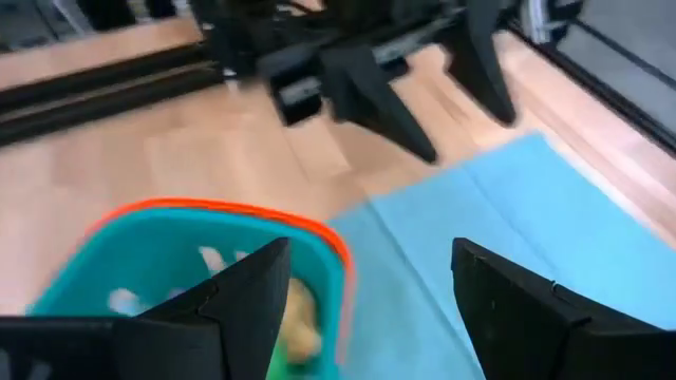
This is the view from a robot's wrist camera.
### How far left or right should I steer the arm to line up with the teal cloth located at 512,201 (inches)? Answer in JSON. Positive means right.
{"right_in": 6.2}

